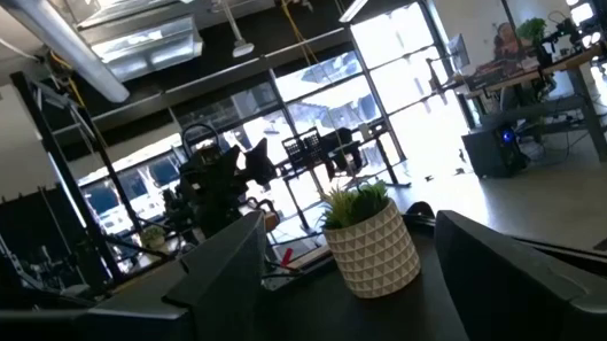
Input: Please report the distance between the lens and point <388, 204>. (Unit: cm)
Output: About 59.1 centimetres.
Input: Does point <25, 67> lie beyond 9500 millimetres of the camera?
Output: No
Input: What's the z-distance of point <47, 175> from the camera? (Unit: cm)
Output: Approximately 380.6 centimetres.
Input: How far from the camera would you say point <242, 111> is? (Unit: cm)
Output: About 488.1 centimetres.
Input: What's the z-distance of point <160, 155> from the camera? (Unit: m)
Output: Estimated at 4.644 metres.
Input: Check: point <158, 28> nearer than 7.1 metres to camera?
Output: Yes
